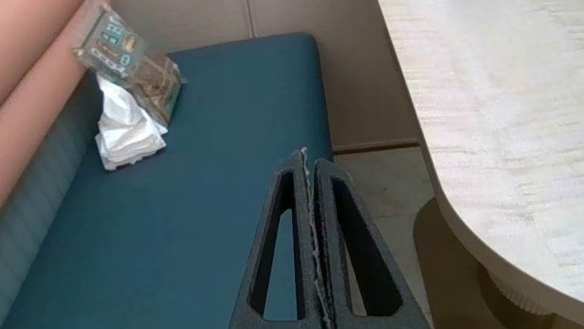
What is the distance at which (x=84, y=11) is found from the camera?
1.029m

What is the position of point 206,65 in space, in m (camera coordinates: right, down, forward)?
(-0.226, -0.259, 1.303)

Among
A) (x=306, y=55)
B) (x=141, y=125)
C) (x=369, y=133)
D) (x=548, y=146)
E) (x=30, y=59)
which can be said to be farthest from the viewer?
(x=369, y=133)

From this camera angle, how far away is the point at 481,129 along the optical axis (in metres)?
0.451

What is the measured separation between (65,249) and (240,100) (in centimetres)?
50.8

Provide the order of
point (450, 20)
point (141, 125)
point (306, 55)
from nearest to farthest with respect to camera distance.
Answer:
point (450, 20) → point (141, 125) → point (306, 55)

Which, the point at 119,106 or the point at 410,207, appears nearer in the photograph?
the point at 119,106

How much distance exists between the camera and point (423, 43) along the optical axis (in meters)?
0.598

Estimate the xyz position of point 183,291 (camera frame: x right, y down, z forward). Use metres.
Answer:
(-0.162, 0.189, 0.721)

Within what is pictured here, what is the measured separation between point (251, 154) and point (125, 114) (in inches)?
10.54

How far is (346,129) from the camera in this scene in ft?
5.491

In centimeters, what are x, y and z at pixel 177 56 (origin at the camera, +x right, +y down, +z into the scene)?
(-32.0, -29.8, 137.8)

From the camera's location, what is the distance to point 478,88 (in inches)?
19.92

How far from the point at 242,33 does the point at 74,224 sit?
2.586 feet

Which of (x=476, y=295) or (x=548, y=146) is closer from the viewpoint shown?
(x=548, y=146)

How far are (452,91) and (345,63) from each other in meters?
1.037

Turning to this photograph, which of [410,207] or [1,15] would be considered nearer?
[1,15]

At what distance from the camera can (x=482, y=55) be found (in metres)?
0.558

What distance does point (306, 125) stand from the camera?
102.6 centimetres

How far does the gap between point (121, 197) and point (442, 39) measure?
624 mm

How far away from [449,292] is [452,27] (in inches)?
28.97

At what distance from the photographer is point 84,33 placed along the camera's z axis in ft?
3.217

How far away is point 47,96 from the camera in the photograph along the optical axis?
828 mm
